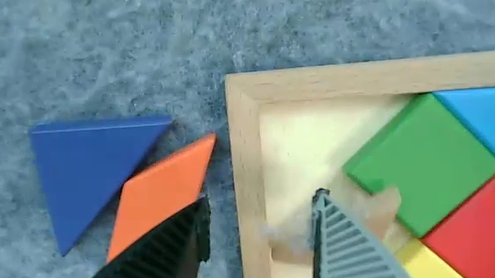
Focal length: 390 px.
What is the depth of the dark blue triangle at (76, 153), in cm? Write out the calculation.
True size ~ 3.3 cm
Edge pixels: (39, 123), (119, 188)
Apparent size = sqrt((119 - 39)**2 + (188 - 123)**2) = 103 px
Distance = focal length * true size / apparent size = 390 * 3.3 / 103 = 12.5 cm
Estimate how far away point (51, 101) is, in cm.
13.2
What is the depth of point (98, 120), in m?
0.131
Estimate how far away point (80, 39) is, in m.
0.126
